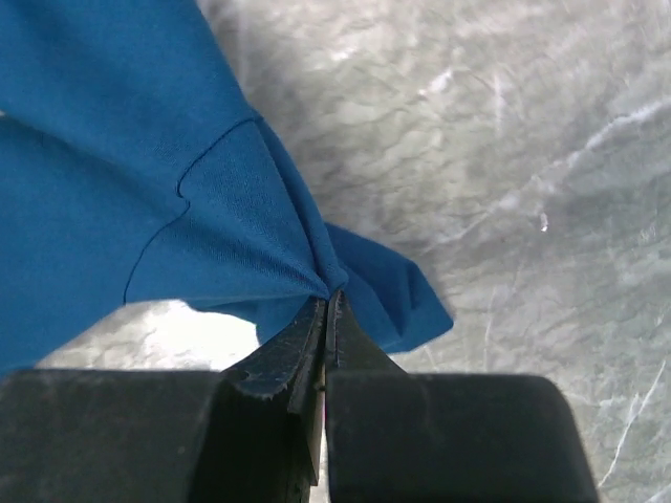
Q: From where this photo was taken, how far away is the surface at (476, 318)?
A: ~21.5 cm.
Q: How far from the camera would you say the surface at (254, 333) is?
A: ~22.7 cm.
Q: What is the true 3D distance from the surface at (42, 201) to the surface at (419, 250)?
A: ~18.6 cm.
Q: Report the depth value at the surface at (503, 129).
A: ~19.4 cm.
Q: From the camera, how far is the surface at (423, 153)?
A: ~19.9 cm.
Q: how far is the surface at (476, 318) from the surface at (503, 129) in real life
A: ~9.5 cm.
Q: How far is the surface at (254, 333) away from the surface at (523, 39)?
A: ~19.8 cm.
Q: At what distance from the camera does the surface at (42, 201) appear?
A: ~19.6 cm.
